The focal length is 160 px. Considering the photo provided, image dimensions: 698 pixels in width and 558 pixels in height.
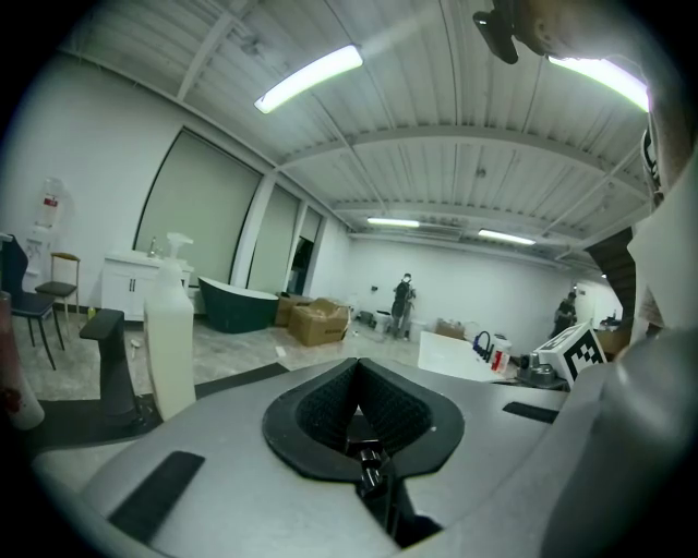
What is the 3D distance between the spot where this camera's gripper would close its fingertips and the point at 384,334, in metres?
4.019

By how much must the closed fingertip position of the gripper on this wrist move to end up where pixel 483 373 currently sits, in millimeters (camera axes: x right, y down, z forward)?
(1071, 735, 940)

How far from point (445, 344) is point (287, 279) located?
3.123 metres

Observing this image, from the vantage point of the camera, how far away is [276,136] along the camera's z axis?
1918 mm

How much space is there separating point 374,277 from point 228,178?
4.125m

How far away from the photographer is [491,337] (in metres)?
3.307

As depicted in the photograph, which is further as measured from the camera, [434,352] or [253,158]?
[253,158]

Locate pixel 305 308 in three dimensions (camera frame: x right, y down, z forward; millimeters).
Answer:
(-777, 493, 2597)

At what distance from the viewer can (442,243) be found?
150.95 inches

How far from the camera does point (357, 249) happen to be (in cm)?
515.4

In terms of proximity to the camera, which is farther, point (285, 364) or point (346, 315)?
point (346, 315)

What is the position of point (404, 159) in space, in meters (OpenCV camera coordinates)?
(0.730, -1.736, 2.042)

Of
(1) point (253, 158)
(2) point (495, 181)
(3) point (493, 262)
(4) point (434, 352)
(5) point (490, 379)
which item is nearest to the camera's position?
(5) point (490, 379)

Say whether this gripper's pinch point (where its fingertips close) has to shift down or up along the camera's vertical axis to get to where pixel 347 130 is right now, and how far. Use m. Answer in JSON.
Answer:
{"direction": "up", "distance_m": 1.982}

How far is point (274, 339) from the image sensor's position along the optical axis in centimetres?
214.0

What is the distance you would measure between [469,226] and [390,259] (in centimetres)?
223.2

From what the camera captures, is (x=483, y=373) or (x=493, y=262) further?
(x=493, y=262)

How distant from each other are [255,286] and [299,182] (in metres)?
2.184

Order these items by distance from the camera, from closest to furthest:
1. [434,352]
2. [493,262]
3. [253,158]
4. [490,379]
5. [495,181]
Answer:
[490,379] < [434,352] < [495,181] < [253,158] < [493,262]

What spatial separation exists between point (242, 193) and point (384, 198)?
2729mm

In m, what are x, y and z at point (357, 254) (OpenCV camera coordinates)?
(0.107, -0.762, 5.128)

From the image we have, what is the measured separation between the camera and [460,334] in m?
3.180

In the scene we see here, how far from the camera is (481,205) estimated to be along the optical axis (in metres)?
2.447

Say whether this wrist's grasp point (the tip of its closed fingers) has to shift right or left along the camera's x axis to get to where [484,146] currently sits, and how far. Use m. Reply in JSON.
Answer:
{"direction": "right", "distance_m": 1.550}

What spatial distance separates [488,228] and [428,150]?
8.132 feet

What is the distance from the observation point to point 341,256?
493.2 cm

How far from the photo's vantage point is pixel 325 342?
2485mm
